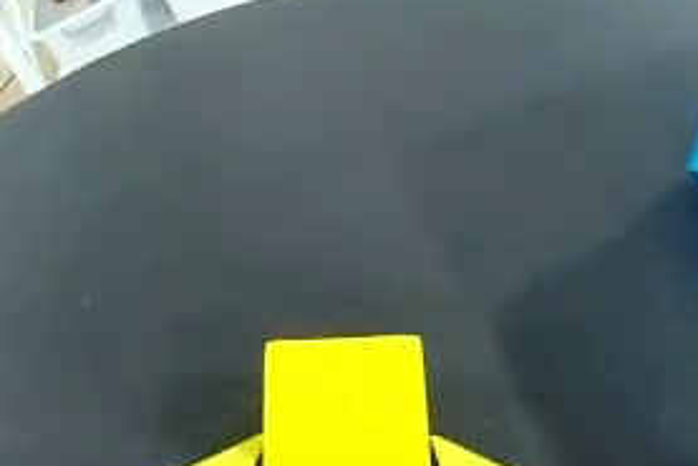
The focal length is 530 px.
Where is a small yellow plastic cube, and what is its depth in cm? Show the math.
Position in the image: (341, 396)
Edges: (266, 421), (427, 413)
Apparent size = √((427 - 266)² + (421 - 413)²) = 161 px
True size ≈ 2.9 cm
Depth = focal length × true size / apparent size = 530 × 2.9 / 161 = 9.5 cm
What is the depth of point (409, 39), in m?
0.201
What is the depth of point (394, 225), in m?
0.153
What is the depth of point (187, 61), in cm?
21.3
